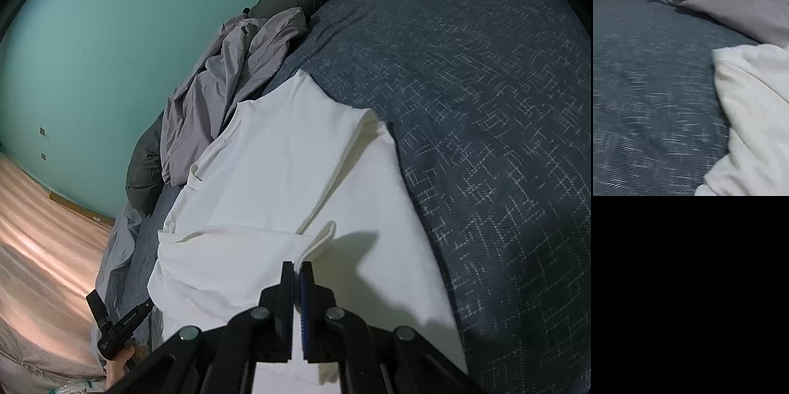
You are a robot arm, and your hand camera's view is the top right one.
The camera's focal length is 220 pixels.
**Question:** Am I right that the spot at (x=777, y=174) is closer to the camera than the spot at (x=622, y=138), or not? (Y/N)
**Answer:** Y

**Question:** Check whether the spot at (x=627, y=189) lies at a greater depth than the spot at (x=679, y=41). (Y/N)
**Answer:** N

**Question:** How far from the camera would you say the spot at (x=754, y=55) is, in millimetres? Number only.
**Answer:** 242

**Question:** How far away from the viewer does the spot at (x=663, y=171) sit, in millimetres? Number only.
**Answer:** 133

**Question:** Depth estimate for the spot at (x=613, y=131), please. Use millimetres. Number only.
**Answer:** 152

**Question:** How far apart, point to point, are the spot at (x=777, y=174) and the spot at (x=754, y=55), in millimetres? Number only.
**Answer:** 151

